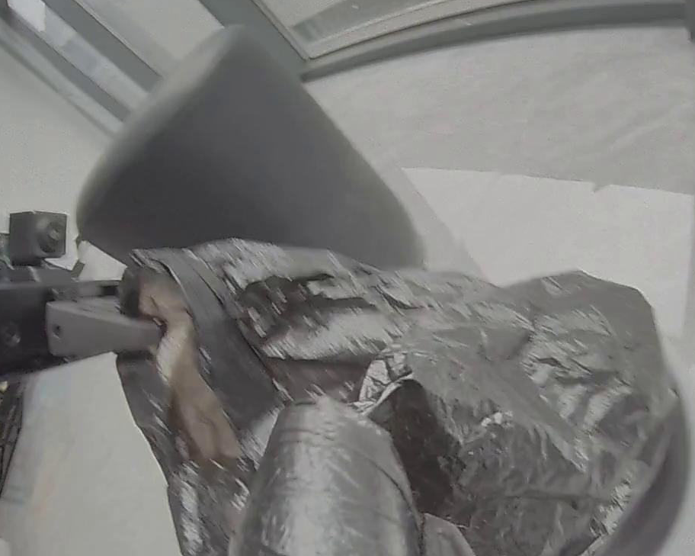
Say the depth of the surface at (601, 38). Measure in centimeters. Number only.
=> 67.3
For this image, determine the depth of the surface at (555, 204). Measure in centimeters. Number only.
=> 54.6
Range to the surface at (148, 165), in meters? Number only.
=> 0.348
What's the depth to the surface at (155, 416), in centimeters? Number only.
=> 18.7
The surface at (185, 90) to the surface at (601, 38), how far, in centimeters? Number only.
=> 84.2
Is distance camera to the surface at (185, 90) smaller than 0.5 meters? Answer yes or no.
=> yes
